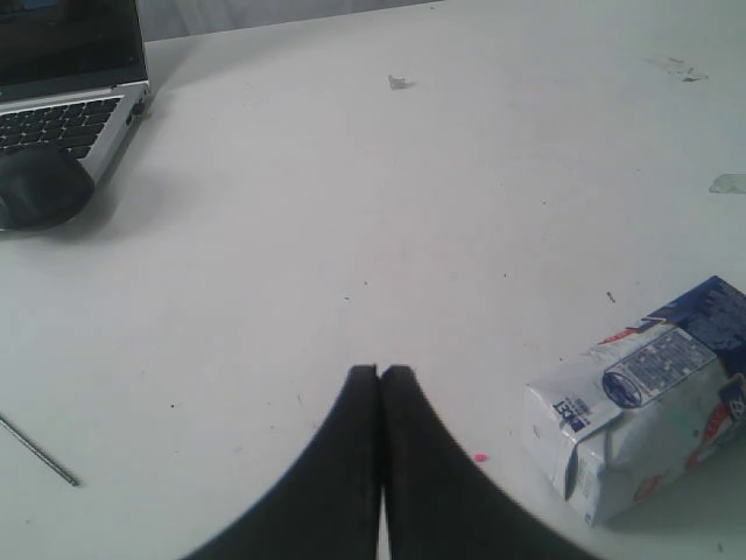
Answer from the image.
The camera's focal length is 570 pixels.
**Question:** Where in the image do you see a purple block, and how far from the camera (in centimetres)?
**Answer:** can't see any purple block

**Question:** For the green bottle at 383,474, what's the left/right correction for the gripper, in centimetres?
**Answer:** no green bottle visible

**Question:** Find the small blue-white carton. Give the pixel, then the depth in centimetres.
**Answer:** 653,391, 19.4 cm

